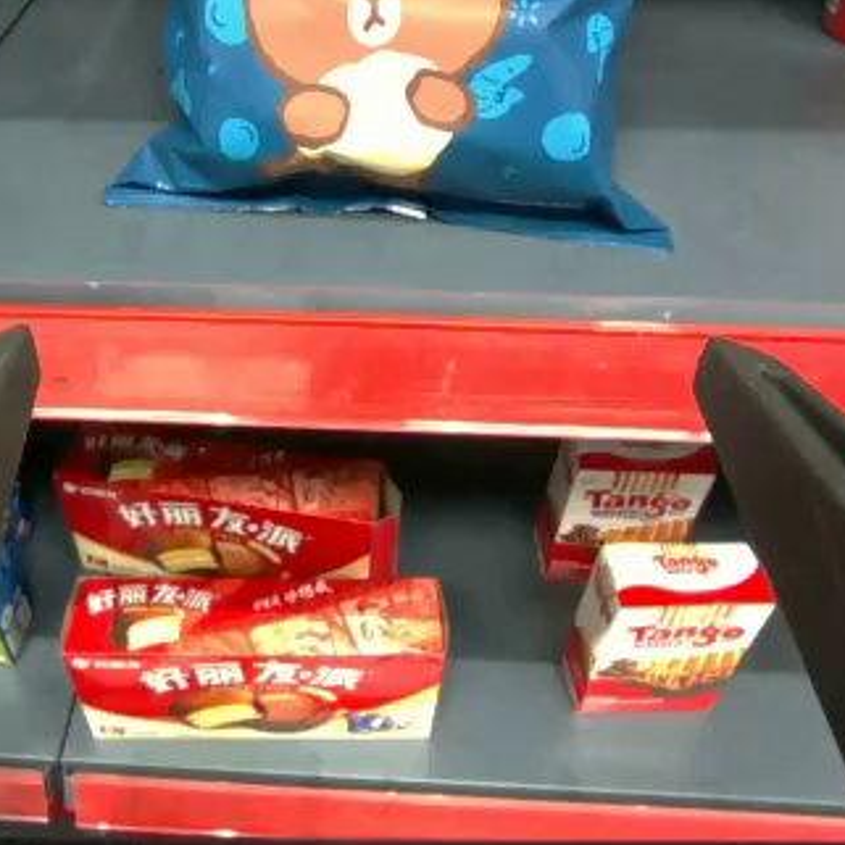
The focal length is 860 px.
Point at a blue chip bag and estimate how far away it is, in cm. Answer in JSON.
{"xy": [396, 38], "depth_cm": 30.0}
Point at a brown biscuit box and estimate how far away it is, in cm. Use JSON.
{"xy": [190, 506], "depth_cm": 62.6}
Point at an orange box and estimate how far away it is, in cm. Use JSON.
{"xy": [225, 659], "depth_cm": 53.9}
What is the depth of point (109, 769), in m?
0.596
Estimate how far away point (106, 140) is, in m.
0.381
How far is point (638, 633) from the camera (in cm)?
55.3
